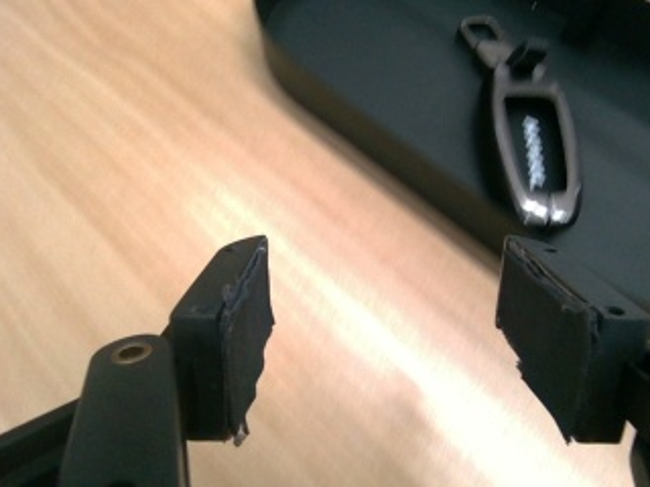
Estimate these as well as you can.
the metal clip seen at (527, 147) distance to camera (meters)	0.191
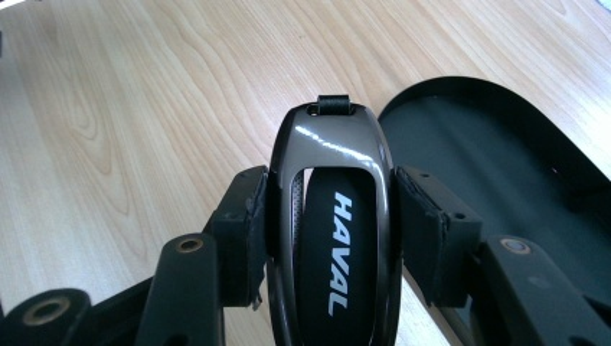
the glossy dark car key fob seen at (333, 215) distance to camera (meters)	0.090
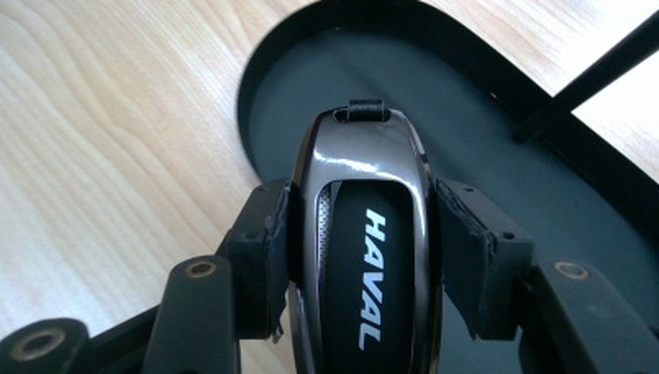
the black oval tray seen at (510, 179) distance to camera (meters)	0.216
